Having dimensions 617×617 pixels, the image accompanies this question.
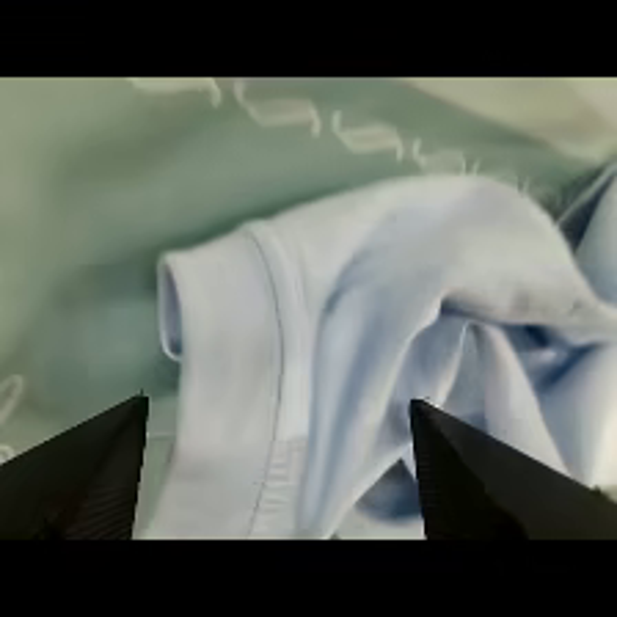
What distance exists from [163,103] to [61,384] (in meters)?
0.084

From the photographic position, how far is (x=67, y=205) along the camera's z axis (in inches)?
6.40

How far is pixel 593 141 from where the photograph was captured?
0.268 metres

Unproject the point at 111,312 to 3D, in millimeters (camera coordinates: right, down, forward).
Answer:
(-49, -2, 186)

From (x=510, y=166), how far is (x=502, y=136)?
0.052 ft

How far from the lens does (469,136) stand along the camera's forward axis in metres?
0.227

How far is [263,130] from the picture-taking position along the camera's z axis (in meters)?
0.182

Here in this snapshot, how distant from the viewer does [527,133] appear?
0.243m

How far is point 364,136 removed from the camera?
0.203 metres

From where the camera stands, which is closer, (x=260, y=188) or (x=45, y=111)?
(x=45, y=111)

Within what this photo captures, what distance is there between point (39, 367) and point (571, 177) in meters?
0.219

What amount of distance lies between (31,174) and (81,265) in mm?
28

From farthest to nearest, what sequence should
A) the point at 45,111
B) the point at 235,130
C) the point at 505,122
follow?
the point at 505,122, the point at 235,130, the point at 45,111

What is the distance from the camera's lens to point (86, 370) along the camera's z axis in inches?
7.57

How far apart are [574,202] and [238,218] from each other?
0.164 meters

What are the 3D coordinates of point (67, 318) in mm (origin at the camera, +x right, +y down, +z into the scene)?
(-60, 0, 180)

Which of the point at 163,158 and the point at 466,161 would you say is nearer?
the point at 163,158

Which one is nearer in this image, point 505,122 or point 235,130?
point 235,130

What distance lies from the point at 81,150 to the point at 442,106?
117 mm

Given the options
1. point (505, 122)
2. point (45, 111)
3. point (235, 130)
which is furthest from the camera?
point (505, 122)

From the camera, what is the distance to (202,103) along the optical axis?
168 millimetres

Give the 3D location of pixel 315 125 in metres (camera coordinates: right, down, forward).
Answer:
(0.008, -0.056, 0.190)

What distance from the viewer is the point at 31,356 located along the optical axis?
0.590 ft
